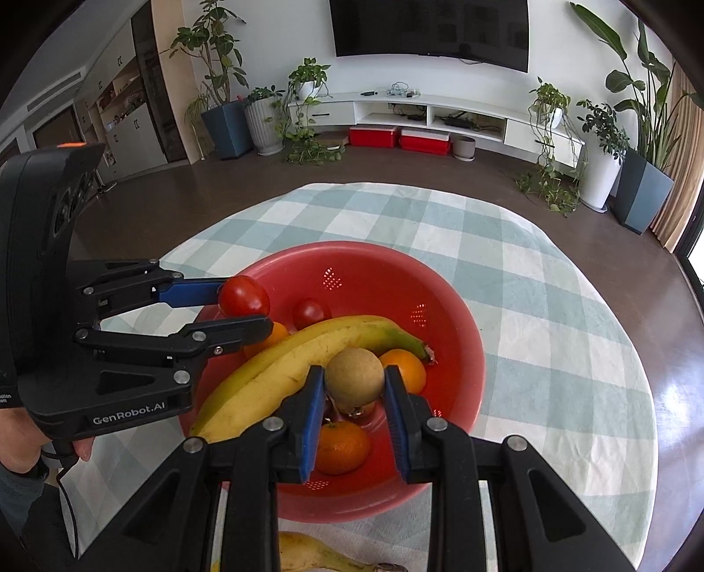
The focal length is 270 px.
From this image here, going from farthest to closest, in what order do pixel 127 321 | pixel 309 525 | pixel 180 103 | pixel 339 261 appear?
1. pixel 180 103
2. pixel 127 321
3. pixel 339 261
4. pixel 309 525

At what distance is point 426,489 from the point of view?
0.142 metres

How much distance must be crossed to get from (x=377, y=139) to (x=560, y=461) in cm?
203.9

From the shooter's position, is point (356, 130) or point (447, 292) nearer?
point (447, 292)

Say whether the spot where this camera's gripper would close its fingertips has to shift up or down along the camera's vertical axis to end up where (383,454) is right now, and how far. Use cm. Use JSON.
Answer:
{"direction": "down", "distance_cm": 5.3}

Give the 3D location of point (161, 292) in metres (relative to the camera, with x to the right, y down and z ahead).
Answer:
(-0.118, -0.008, 0.136)

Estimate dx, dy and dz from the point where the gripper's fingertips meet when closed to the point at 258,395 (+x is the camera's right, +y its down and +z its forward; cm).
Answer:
(-5.2, 1.2, 0.4)

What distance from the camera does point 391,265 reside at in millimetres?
200

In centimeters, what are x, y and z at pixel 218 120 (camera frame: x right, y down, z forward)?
(-114.2, -156.8, 167.2)

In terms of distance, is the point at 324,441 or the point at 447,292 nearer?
the point at 324,441

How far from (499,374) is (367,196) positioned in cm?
29.5

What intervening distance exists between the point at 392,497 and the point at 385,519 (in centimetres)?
5.8

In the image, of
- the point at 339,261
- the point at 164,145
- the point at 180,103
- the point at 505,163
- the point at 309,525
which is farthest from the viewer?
the point at 164,145

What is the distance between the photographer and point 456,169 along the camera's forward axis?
4.801 feet

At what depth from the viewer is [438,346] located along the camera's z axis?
17.4cm

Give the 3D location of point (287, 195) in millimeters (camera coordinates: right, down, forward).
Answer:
(-103, -174, 393)

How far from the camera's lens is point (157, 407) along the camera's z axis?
0.078 meters

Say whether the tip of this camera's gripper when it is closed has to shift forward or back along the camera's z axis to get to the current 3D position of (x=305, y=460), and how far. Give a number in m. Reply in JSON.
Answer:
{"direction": "back", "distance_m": 0.059}

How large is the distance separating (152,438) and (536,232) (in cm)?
50.6

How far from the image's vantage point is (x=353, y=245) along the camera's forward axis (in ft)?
0.695

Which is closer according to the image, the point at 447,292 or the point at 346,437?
the point at 346,437

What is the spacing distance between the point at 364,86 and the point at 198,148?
1879mm

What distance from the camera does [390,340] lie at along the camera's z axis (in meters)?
0.188

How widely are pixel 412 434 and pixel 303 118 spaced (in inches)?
81.82

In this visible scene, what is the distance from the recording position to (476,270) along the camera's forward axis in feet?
0.859

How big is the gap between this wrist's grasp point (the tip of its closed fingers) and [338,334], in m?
0.055

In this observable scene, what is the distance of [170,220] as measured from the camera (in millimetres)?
1487
